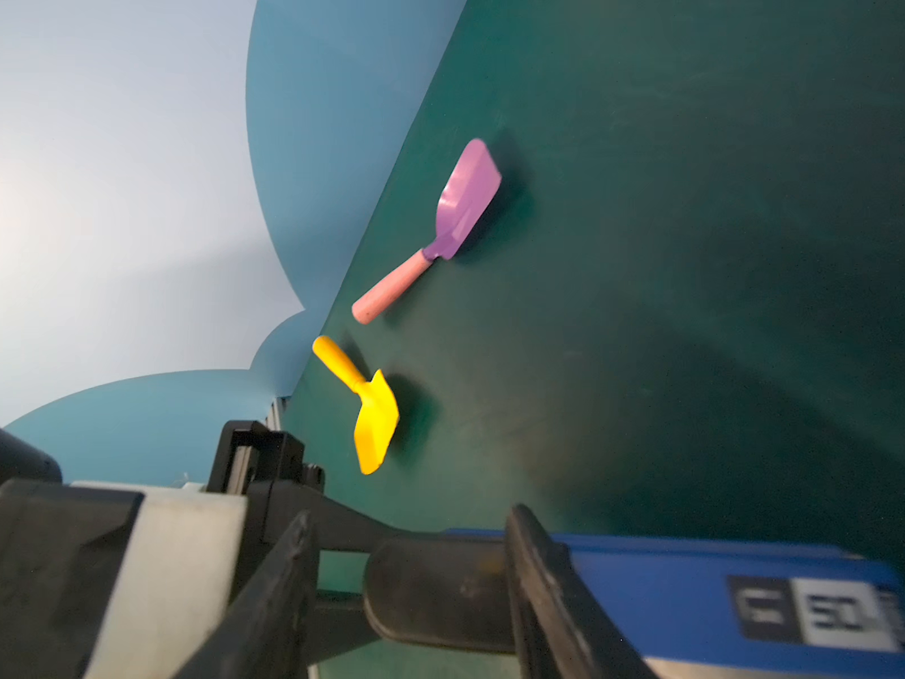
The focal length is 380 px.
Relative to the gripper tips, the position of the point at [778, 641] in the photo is lower.
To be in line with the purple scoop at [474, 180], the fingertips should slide 6.1cm right.
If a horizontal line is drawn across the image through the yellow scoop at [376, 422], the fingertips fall below it.
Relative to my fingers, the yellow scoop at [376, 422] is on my left.
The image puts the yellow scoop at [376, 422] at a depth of 34.7cm.
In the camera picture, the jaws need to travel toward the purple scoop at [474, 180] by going up.
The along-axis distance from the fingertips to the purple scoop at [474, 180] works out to 25.7cm.
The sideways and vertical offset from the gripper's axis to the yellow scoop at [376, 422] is 2.2cm left and 15.4cm down.
